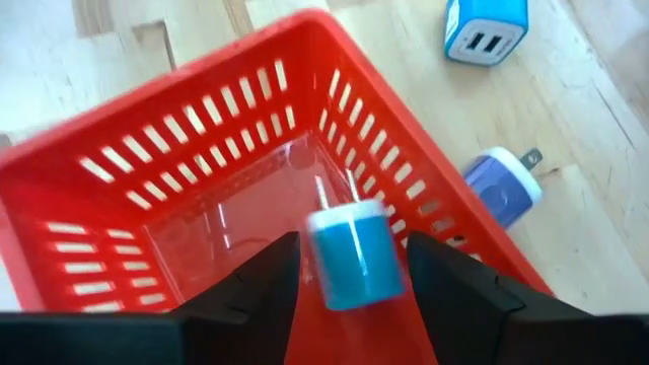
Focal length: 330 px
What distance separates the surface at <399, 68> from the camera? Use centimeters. 16.7 centimeters from the camera.
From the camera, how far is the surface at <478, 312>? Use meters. Depth: 0.066 meters.
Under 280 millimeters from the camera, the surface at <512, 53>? Yes.
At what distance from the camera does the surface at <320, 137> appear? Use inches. The camera is 5.7 inches from the surface at <320, 137>.
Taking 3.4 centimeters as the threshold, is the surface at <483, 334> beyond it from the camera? Yes.
